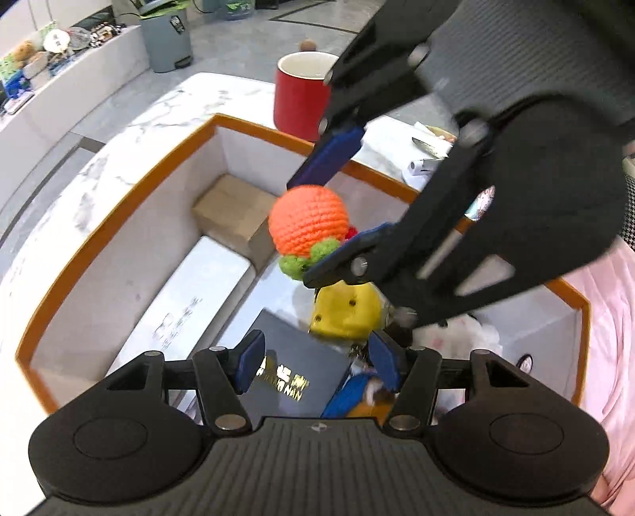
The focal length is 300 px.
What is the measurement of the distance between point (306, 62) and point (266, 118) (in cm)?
9.8

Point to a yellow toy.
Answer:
(345, 314)

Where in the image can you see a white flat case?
(187, 302)

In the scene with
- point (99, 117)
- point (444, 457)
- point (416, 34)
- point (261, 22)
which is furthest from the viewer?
point (261, 22)

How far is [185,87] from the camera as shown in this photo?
39.7 centimetres

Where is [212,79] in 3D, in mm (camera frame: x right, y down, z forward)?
(-184, -321, 412)

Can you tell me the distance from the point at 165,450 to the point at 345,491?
36mm

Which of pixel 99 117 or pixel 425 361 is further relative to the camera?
pixel 99 117

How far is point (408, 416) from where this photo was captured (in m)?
0.062

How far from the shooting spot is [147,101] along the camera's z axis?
97.1 centimetres

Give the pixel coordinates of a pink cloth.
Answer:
(607, 318)

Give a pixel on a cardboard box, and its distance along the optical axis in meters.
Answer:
[234,214], 0.231 meters

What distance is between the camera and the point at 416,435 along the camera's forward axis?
2.24 inches

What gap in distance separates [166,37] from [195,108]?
1.133 metres

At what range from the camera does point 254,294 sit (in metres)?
0.244

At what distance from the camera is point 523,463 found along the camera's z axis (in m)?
0.038

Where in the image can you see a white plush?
(457, 337)

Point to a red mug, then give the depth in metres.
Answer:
(300,99), 0.303 metres

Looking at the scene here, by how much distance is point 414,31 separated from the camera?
0.109 m

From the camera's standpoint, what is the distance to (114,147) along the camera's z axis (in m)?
0.319

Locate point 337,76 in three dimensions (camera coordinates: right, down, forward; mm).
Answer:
(11, -118, 157)

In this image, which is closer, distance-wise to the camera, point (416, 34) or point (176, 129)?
point (416, 34)

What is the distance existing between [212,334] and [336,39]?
67.07 inches
